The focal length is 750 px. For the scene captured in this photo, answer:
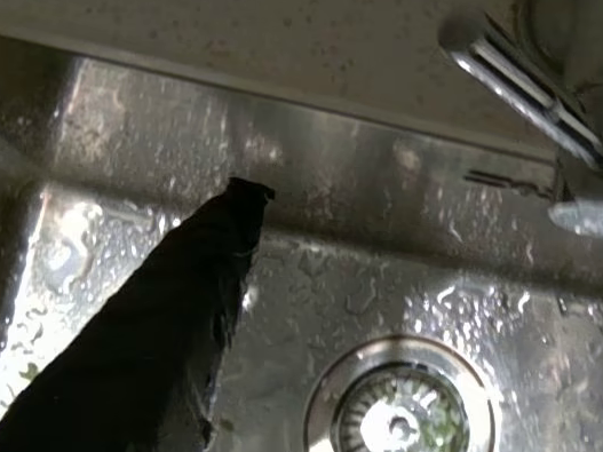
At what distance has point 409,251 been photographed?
0.425 m

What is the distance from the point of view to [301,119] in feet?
0.842

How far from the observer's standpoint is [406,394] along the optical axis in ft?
1.402

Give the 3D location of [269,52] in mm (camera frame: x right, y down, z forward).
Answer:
(-9, -55, 245)

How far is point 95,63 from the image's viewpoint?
25.0cm

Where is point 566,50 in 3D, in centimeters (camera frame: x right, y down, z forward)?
(7.7, -5.1, 20.9)

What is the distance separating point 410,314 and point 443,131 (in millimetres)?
207

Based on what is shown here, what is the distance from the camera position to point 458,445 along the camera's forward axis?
1.392ft

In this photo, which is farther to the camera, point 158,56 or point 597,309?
point 597,309

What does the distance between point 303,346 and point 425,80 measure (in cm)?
22.0

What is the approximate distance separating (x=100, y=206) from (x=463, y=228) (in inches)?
7.84

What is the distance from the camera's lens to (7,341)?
16.36 inches

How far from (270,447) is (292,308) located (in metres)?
0.080

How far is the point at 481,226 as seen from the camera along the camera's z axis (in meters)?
0.351

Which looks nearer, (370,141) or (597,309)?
(370,141)

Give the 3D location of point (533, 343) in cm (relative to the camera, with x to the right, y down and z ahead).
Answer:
(14.1, 7.1, 43.1)

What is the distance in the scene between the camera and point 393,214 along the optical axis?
0.357m

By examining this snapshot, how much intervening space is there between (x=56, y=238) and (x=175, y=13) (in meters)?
0.214

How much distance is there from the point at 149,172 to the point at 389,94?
0.170 meters

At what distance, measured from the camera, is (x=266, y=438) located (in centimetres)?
42.0

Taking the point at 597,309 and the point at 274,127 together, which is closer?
the point at 274,127
